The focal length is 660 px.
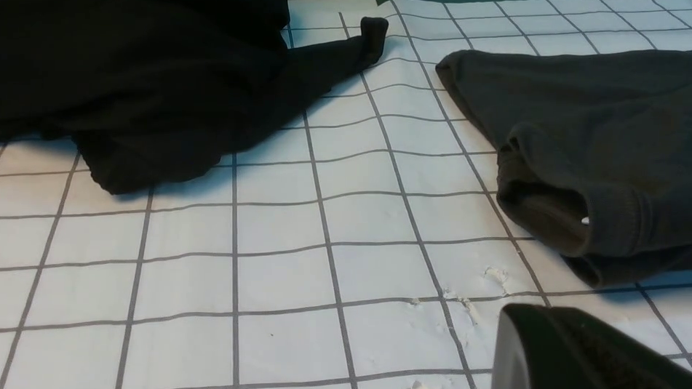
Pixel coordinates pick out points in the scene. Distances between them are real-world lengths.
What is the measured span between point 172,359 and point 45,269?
0.089 m

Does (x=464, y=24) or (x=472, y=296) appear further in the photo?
(x=464, y=24)

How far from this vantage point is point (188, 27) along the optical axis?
0.389 metres

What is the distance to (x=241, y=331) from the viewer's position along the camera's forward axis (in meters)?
0.288

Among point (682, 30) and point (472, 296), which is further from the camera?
point (682, 30)

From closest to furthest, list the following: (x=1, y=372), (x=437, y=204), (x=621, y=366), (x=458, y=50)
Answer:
(x=621, y=366) → (x=1, y=372) → (x=437, y=204) → (x=458, y=50)

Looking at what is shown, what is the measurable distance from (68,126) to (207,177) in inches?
3.20

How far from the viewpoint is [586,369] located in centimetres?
8.2

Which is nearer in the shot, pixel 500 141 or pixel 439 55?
pixel 500 141

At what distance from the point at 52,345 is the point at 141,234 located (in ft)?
0.252

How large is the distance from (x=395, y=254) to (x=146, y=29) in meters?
0.188

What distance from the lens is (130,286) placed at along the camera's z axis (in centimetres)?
30.7

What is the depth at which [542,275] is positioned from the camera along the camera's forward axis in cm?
32.6

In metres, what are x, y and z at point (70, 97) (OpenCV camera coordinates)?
(-0.151, -0.054, 0.351)

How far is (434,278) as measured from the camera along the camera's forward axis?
0.321 metres

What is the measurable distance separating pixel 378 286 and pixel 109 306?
0.125 metres

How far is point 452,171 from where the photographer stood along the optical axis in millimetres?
393

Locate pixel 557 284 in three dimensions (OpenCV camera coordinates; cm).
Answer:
(10.0, 4.3, 32.2)

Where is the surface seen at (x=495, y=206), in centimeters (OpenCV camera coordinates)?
(8.1, 0.7, 36.8)

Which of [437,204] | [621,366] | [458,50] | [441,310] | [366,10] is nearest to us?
[621,366]

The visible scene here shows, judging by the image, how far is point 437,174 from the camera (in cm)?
39.1

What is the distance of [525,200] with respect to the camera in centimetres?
34.5

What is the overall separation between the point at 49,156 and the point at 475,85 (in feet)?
0.932
